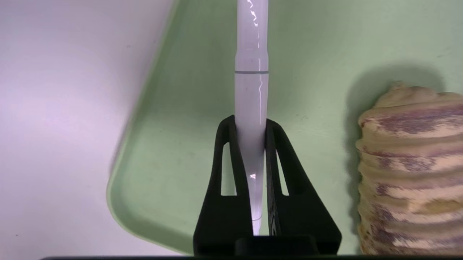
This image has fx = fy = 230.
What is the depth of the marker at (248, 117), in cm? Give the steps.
True size ≈ 1.9 cm
Edges: (234, 117), (266, 117)
Apparent size = 266 − 234 = 32 px
Distance = focal length × true size ÷ apparent size = 230 × 1.9 ÷ 32 = 13.7 cm
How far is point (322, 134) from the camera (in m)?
0.158
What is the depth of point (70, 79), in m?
0.148
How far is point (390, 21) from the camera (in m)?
0.138
